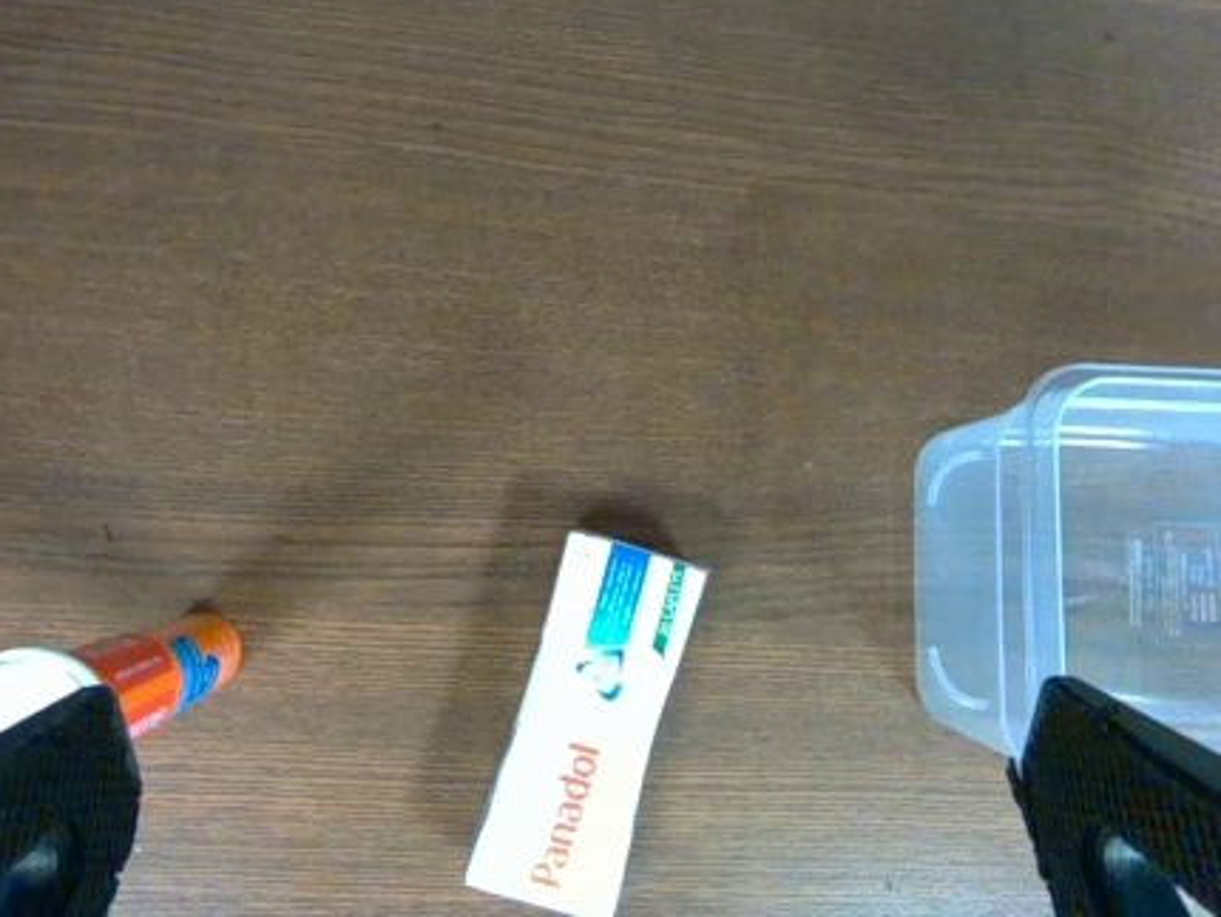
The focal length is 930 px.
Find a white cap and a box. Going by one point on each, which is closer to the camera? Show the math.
White cap: at (26, 677), depth ≈ 19.1 cm
Box: at (549, 850), depth ≈ 30.0 cm
Comparison: 19.1 < 30.0
Closer to the camera: white cap
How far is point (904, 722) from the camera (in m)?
0.350
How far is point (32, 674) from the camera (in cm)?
19.2
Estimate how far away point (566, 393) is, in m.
0.353
